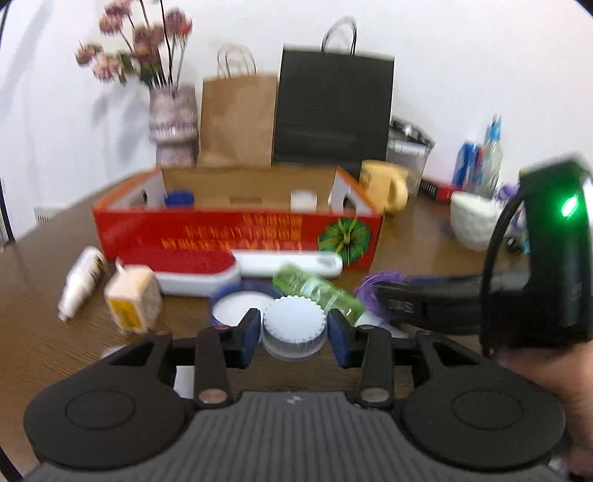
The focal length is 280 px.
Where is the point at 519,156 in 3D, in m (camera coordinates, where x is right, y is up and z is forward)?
(0.696, 0.283, 0.613)

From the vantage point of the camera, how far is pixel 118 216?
253 mm

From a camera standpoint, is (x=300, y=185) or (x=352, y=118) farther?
(x=352, y=118)

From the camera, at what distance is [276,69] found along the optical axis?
0.601 meters

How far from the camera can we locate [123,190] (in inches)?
12.49

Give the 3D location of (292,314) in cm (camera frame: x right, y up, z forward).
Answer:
(-0.2, -3.4, 13.8)

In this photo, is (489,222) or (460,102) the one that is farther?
(460,102)

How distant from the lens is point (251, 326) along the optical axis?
117mm

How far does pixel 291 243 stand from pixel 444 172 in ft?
2.031

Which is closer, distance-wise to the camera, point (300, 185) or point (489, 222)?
point (489, 222)

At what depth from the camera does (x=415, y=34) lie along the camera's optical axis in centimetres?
51.2

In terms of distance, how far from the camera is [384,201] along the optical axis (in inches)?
19.40

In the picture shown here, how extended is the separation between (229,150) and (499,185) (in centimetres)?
78.9

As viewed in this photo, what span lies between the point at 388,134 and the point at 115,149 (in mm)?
824

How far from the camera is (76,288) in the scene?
0.670 feet

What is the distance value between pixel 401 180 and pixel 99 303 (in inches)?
19.09

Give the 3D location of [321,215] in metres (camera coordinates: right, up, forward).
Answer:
(0.026, 0.032, 0.275)

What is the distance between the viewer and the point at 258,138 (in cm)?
61.7

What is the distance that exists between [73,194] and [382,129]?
1.104m

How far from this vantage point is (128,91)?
63.9 centimetres

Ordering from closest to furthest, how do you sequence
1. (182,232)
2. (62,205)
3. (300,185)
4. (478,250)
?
(182,232)
(478,250)
(300,185)
(62,205)

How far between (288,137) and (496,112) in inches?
24.22

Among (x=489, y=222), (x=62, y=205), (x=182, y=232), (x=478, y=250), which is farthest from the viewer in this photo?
(x=62, y=205)
